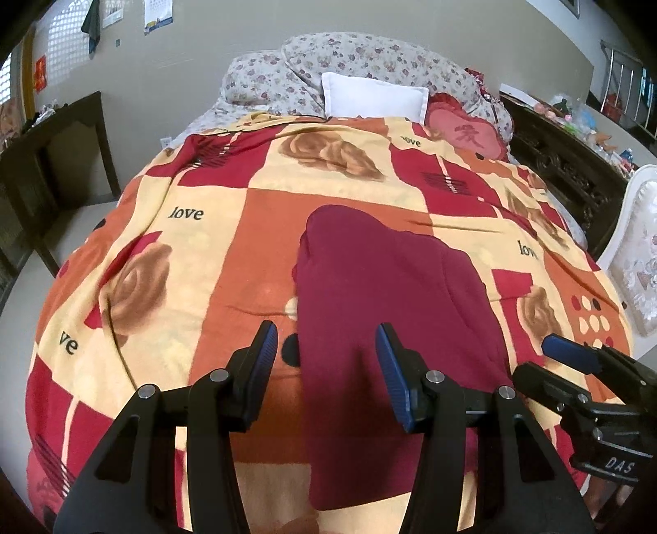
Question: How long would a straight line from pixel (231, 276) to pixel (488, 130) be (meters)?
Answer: Roughly 1.116 m in a straight line.

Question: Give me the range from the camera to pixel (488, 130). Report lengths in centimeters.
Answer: 78.7 cm from the camera.

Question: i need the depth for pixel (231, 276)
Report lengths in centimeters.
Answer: It's about 25.4 cm away.

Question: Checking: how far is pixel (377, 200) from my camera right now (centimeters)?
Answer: The depth is 33.7 cm.

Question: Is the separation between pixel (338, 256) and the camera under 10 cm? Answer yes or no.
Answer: no

